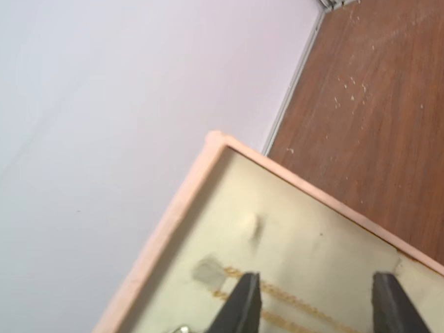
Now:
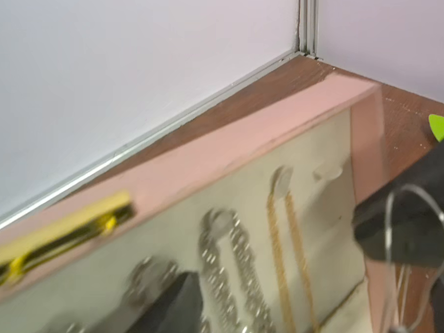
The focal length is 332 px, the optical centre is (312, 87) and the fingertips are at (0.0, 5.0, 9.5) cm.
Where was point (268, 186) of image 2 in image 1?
[198, 284]
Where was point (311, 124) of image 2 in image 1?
[186, 212]
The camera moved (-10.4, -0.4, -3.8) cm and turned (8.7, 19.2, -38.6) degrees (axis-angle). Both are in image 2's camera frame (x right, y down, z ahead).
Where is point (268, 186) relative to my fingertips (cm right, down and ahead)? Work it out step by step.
Same point in image 1: (198, 284)
Lens distortion: small
With the camera's turn undone = (198, 284) rotated by (-8.7, -19.2, 38.6) degrees = (-137, 215)
Parallax in x = -137 - 268 = -405 px
Pixels from centre = -137 - 312 = -449 px
Depth = (focal length * move right - pixels from centre * move ahead) / parallax = (332 * (-10.4) - (-449) * (-3.8)) / (-405) = (-3452.8 - 1706.2) / (-405) = -5159 / (-405) = 12.7 cm
Right of the camera ~ -1.7 cm
Down from the camera ~ 3.5 cm
Offset = (right, down, depth) - fingertips = (-1.7, 3.5, 12.7) - (0.0, 5.0, 9.5) = (-1.7, -1.5, 3.2) cm
Would closing now pinch that exact spot? no
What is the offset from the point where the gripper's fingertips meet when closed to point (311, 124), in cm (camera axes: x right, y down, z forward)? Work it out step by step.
Same point in image 1: (186, 212)
Lens distortion: small
With the camera's turn undone = (186, 212) rotated by (-8.7, -19.2, 38.6) degrees = (-66, 123)
Parallax in x = -66 - 311 = -377 px
Pixels from centre = -66 - 312 = -378 px
Depth = (focal length * move right - pixels from centre * move ahead) / parallax = (332 * (-10.4) - (-378) * (-3.8)) / (-377) = (-3452.8 - 1436.4) / (-377) = -4889.2 / (-377) = 13.0 cm
Right of the camera ~ 0.0 cm
Down from the camera ~ 1.3 cm
Offset = (right, down, depth) - fingertips = (0.0, 1.3, 13.0) - (0.0, 5.0, 9.5) = (0.0, -3.7, 3.5) cm
Would closing now pinch that exact spot? no
